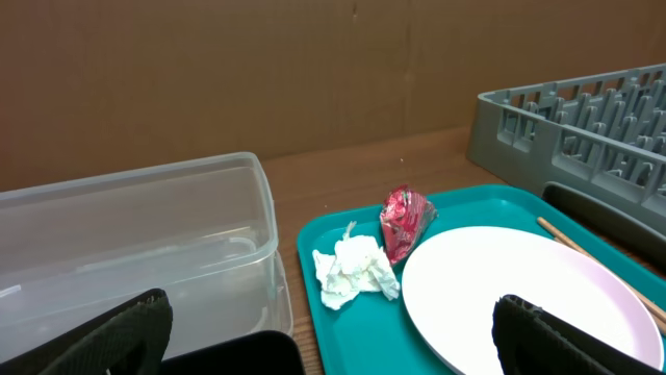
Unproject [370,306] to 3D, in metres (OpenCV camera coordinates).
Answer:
(0.033, 0.106, 0.305)

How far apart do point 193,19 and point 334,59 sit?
0.733 ft

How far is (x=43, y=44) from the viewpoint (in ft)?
1.50

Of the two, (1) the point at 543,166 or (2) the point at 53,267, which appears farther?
(1) the point at 543,166

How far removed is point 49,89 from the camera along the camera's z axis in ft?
1.59

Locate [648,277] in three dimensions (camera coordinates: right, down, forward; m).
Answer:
(0.282, 0.079, 0.300)

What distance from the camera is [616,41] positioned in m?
0.71

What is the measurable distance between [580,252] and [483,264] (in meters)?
0.09

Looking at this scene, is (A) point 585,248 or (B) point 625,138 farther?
(B) point 625,138

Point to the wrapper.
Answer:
(404,219)

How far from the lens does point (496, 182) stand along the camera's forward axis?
0.49 metres

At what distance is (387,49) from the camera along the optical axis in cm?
58.8

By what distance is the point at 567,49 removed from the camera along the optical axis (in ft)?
2.27

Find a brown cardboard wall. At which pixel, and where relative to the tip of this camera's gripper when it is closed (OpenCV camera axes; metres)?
[312,73], offset (-0.036, -0.229, 0.476)

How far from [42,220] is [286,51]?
392 mm

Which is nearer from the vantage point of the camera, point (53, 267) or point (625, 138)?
point (53, 267)

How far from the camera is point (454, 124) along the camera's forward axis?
0.70 m

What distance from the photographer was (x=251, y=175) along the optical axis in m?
0.36

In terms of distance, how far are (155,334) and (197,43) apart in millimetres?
515
